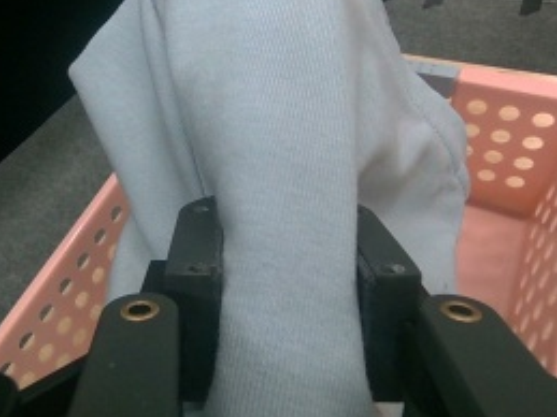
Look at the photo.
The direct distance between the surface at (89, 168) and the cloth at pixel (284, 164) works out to 110.8cm.
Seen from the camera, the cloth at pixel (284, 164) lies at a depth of 8.7cm.
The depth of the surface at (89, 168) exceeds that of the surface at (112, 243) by 84.8cm.
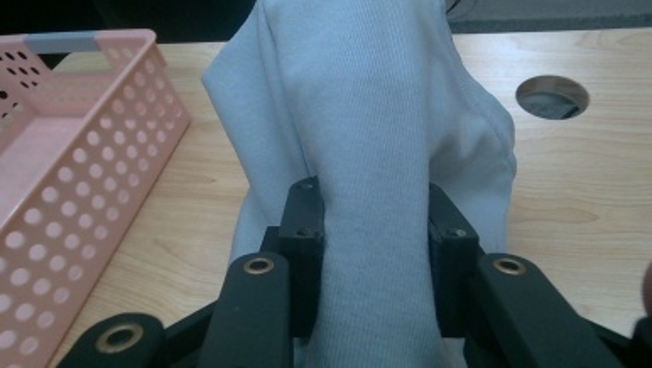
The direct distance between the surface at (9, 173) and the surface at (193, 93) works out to 18.6cm.
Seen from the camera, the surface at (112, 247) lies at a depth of 26.7cm.
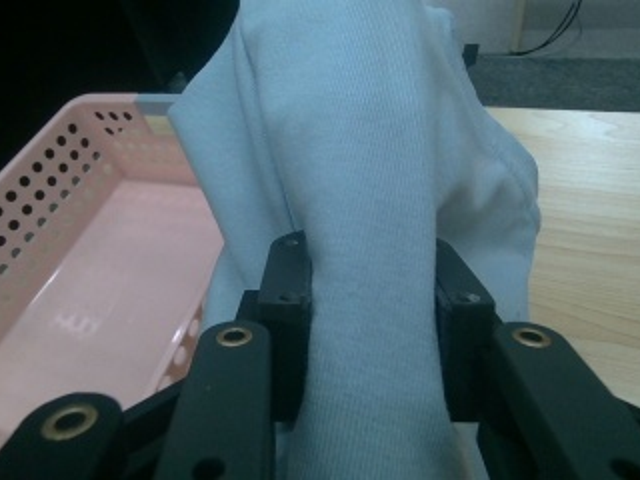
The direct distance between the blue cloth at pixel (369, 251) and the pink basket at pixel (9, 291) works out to 34.4cm.
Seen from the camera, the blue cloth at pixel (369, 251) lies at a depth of 8.4cm.
